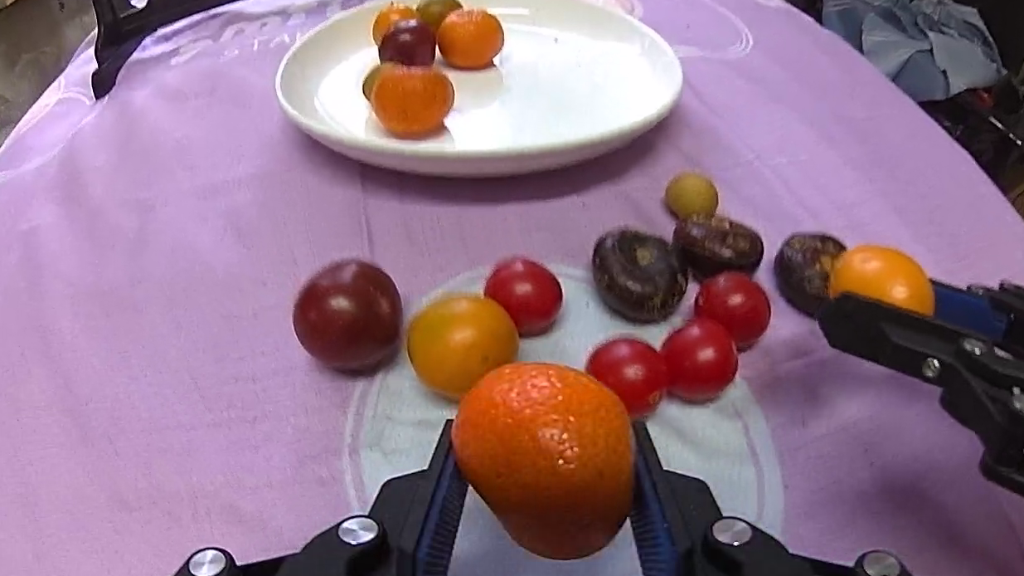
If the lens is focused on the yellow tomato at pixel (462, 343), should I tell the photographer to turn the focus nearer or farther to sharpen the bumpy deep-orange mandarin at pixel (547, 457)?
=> Nearer
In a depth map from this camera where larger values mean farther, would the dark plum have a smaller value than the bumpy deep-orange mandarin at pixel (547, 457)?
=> No
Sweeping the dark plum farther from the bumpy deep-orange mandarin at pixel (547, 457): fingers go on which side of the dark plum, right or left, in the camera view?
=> Right
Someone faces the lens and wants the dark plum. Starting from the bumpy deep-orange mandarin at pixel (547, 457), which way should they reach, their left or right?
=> Right
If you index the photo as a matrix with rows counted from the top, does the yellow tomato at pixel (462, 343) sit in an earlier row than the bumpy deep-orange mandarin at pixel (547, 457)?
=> Yes
